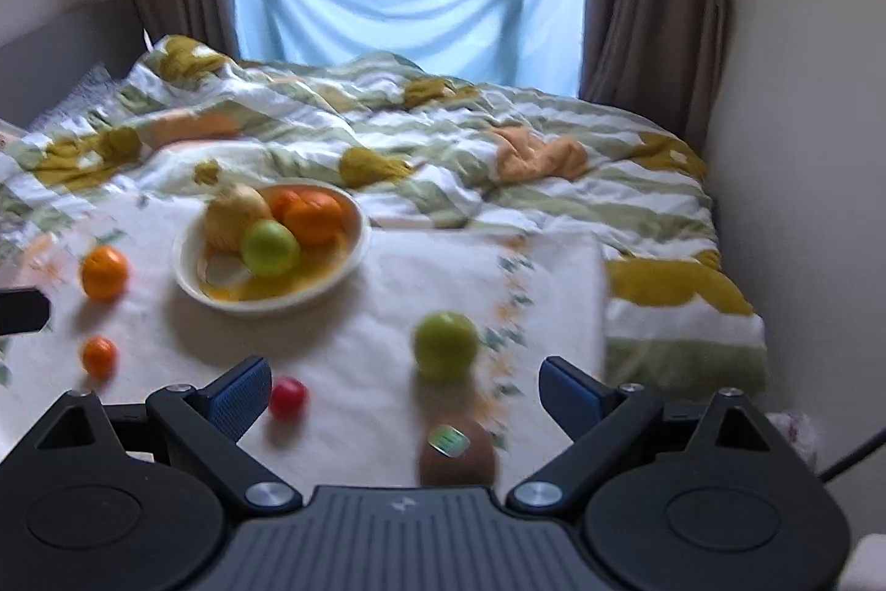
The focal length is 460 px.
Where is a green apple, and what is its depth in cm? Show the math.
Pixel: (446, 345)
Opposite edges: (444, 384), (447, 311)
Size in pixels = √((447 − 444)² + (384 − 311)²) = 73 px
Real size ≈ 5.4 cm
Depth = focal length × real size / size in pixels = 460 × 5.4 / 73 = 34.0 cm
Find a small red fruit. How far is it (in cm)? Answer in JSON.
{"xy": [289, 396], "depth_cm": 30.7}
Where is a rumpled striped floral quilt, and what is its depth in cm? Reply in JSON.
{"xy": [456, 151], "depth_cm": 87.4}
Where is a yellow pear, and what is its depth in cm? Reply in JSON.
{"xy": [235, 218], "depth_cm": 42.4}
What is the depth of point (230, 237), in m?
0.427
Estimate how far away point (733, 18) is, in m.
0.874
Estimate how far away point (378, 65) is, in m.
1.323
